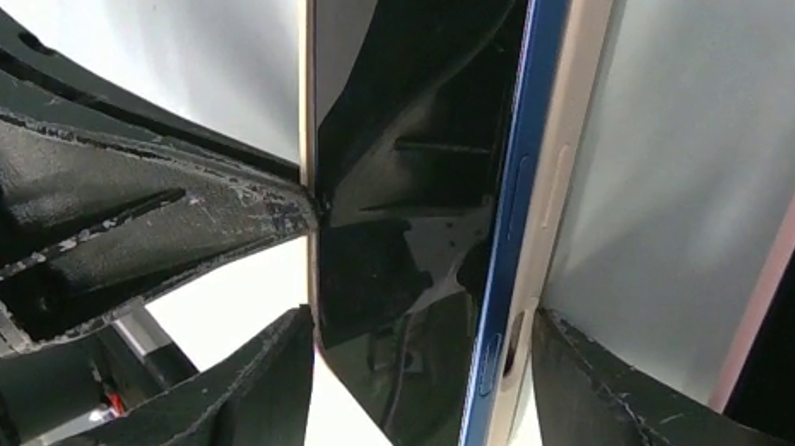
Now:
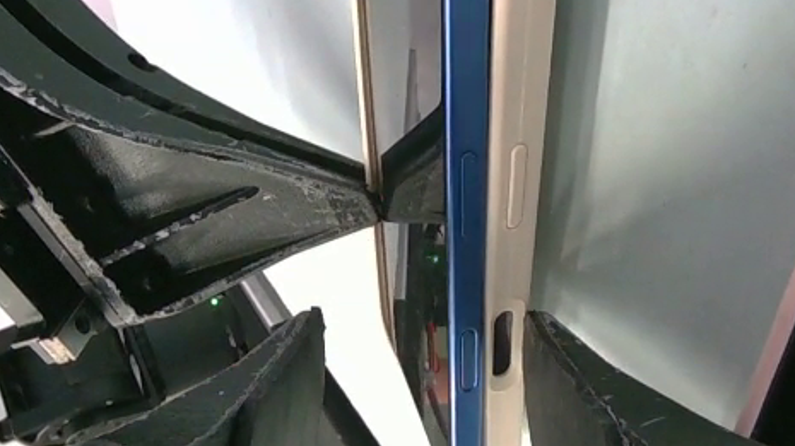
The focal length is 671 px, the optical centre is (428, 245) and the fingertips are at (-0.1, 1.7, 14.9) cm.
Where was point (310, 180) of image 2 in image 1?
[246, 181]
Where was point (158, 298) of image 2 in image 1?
[58, 320]
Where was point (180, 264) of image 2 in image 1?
[81, 280]
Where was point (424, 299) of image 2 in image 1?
[373, 308]
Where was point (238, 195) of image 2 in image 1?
[161, 199]
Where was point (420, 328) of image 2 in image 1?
[364, 337]
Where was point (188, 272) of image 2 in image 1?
[92, 289]
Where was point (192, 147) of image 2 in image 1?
[111, 142]
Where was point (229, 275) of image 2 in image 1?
[148, 291]
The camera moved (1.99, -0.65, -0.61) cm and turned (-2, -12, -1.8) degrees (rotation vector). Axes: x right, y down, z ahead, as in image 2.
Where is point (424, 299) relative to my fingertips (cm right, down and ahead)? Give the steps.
In image 1: (373, 308)
Lens distortion: small
Without the rotation = (373, 308) rotated by (2, 12, 1.8) degrees = (512, 285)
Disparity in x = 512 - 424 = 88 px
Pixels from centre = 512 - 428 = 84 px
Depth = (focal length · move right - pixels from centre · move ahead) / disparity = (671 · 1.99 - 84 · (-0.61)) / 88 = (1335.29 - (-51.24)) / 88 = 1386.53 / 88 = 15.8 cm
Right of the camera = (x - centre x) · depth / focal length = (424 - 428) · 15.8 / 671 = -0.1 cm
Down from the camera = (y - centre y) · depth / focal length = (299 - 245) · 15.8 / 671 = 1.3 cm
From the fingertips = (right, down, depth) - fingertips = (-0.1, 1.3, 15.8) - (-0.1, 1.7, 14.9) = (0.0, -0.4, 0.9) cm
Would the fingertips close on that exact spot? maybe
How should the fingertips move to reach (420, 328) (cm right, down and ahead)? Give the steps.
In image 1: (364, 337)
Lens distortion: small
Without the rotation = (364, 337) rotated by (2, 12, 1.8) degrees = (503, 313)
Disparity in x = 503 - 420 = 83 px
Pixels from centre = 503 - 428 = 75 px
Depth = (focal length · move right - pixels from centre · move ahead) / disparity = (671 · 1.99 - 75 · (-0.61)) / 83 = (1335.29 - (-45.75)) / 83 = 1381.04 / 83 = 16.6 cm
Right of the camera = (x - centre x) · depth / focal length = (420 - 428) · 16.6 / 671 = -0.2 cm
Down from the camera = (y - centre y) · depth / focal length = (328 - 245) · 16.6 / 671 = 2.1 cm
From the fingertips = (right, down, depth) - fingertips = (-0.2, 2.1, 16.6) - (-0.1, 1.7, 14.9) = (-0.1, 0.4, 1.7) cm
Would the fingertips close on that exact spot? maybe
